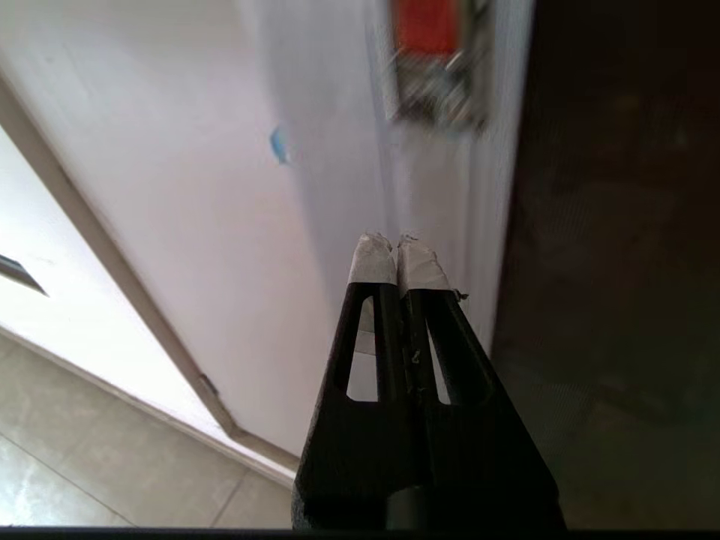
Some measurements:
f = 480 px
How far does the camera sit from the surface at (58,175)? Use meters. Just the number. 0.722
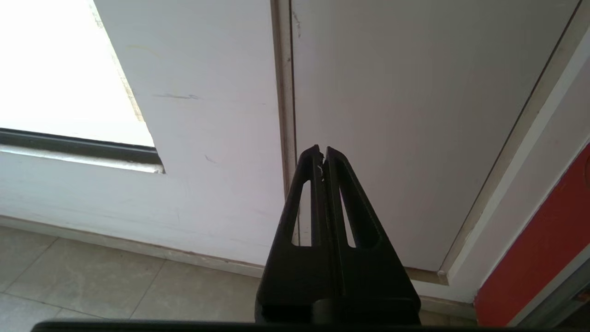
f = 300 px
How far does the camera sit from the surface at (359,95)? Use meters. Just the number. 0.687
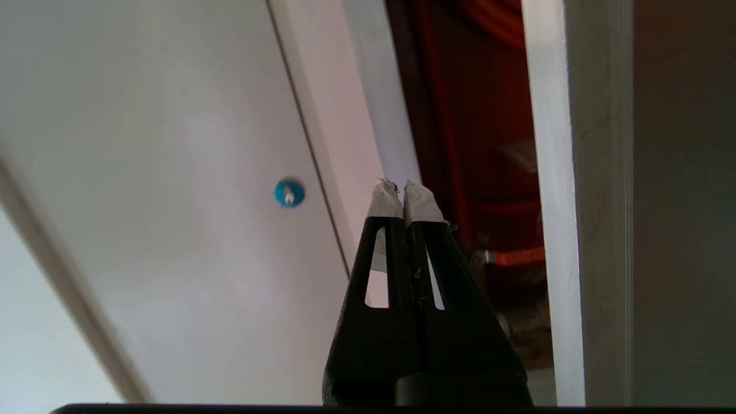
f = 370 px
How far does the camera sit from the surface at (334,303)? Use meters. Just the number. 0.679
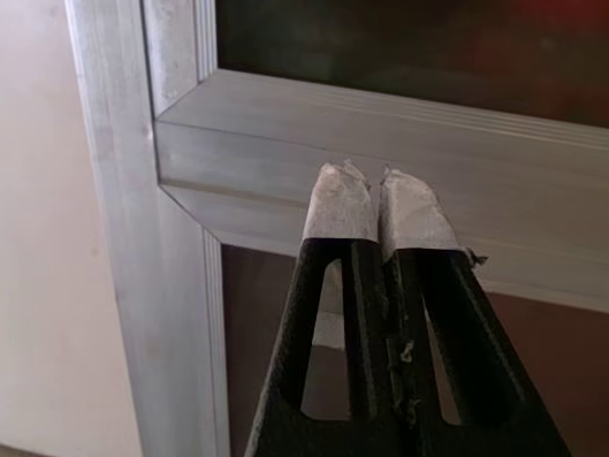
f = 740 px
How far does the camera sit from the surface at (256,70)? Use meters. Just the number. 0.324
